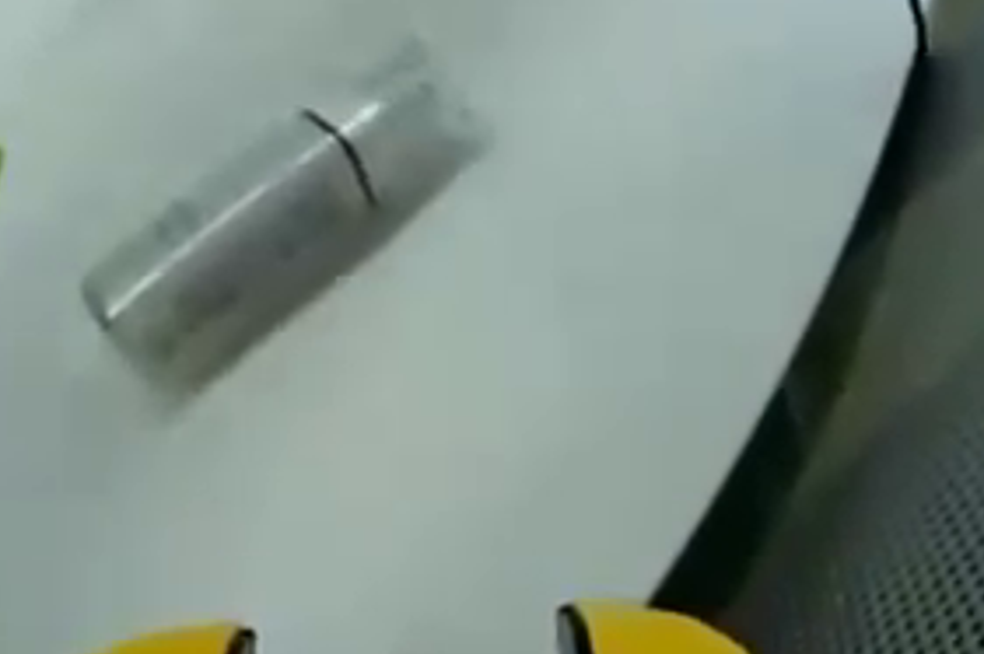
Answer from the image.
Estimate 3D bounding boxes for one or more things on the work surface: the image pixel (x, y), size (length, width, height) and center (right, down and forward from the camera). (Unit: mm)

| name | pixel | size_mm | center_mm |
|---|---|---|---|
| white bottle | [281, 218] | [123, 26, 30] | [-53, -33, 199] |

